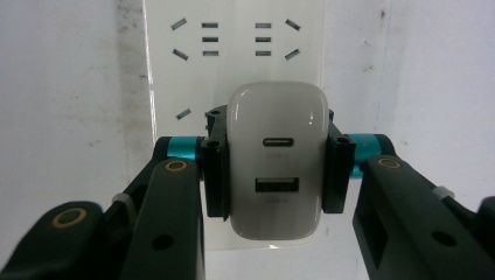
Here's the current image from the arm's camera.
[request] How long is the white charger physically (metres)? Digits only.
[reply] 0.049
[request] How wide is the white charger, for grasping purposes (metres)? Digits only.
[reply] 0.028
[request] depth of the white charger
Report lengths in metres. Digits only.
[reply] 0.072
